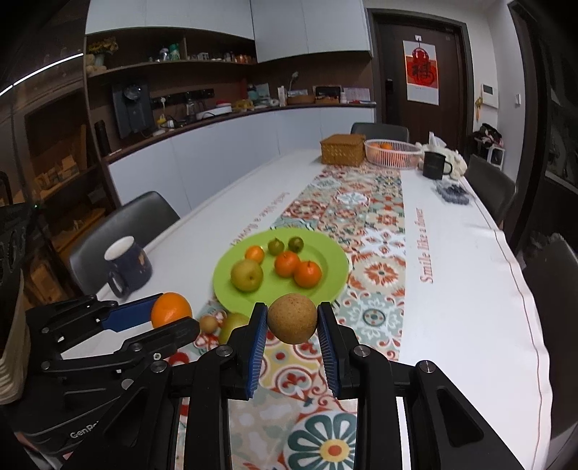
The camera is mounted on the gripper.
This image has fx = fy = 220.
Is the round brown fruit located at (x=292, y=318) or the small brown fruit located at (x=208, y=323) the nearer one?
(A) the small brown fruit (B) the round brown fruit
B
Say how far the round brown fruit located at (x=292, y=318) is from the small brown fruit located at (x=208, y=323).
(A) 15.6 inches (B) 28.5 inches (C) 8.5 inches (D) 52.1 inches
C
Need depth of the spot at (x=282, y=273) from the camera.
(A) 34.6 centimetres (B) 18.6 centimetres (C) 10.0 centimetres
A
